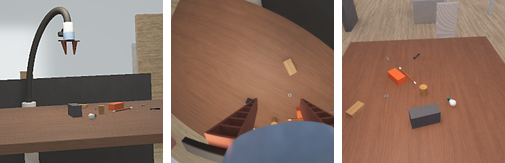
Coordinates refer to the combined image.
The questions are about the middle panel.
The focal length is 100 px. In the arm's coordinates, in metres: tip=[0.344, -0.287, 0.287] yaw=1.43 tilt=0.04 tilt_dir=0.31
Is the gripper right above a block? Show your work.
Block: at (289, 66)
Spot straight below the gripper: (272, 67)
Error right in the picture: about 0.064 m
Error up in the picture: about 0.006 m
Picture right, in the arm's axes = (cos(yaw), sin(yaw)) = (cos(1.43), sin(1.43)) = (0.140, 0.990)
Picture up, in the arm's axes = (-sin(yaw), cos(yaw)) = (-0.990, 0.140)
Move = error right * picture right + error up * picture up = 0.064 * (0.140, 0.990) + 0.006 * (-0.990, 0.140) = (0.003, 0.064) m
Goal = tip + move = (0.344, -0.287) + (0.003, 0.064) = (0.347, -0.223) m
Distance to move = sqrt(0.003^2 + 0.064^2) = 0.064 m
Lined up (within 0.02 m)? 0.064 >= 0.02, so no
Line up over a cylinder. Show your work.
Cylinder: at (274, 120)
Spot straight below the gripper: (272, 67)
Error right in the picture: about 0.010 m
Error up in the picture: about -0.227 m
Picture right, in the arm's axes = (cos(yaw), sin(yaw)) = (cos(1.43), sin(1.43)) = (0.140, 0.990)
Picture up, in the arm's axes = (-sin(yaw), cos(yaw)) = (-0.990, 0.140)
Move = error right * picture right + error up * picture up = 0.010 * (0.140, 0.990) + (-0.227) * (-0.990, 0.140) = (0.226, -0.022) m
Goal = tip + move = (0.344, -0.287) + (0.226, -0.022) = (0.570, -0.309) m
Distance to move = sqrt(0.226^2 + (-0.022)^2) = 0.227 m
Already lined up (within 0.02 m)? 0.227 >= 0.02, so no
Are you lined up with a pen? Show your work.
Pen: at (295, 119)
Spot straight below the gripper: (272, 67)
Error right in the picture: about 0.114 m
Error up in the picture: about -0.238 m
Picture right, in the arm's axes = (cos(yaw), sin(yaw)) = (cos(1.43), sin(1.43)) = (0.140, 0.990)
Picture up, in the arm's axes = (-sin(yaw), cos(yaw)) = (-0.990, 0.140)
Move = error right * picture right + error up * picture up = 0.114 * (0.140, 0.990) + (-0.238) * (-0.990, 0.140) = (0.252, 0.080) m
Goal = tip + move = (0.344, -0.287) + (0.252, 0.080) = (0.596, -0.207) m
Distance to move = sqrt(0.252^2 + 0.080^2) = 0.264 m
Lined up (within 0.02 m)? 0.264 >= 0.02, so no
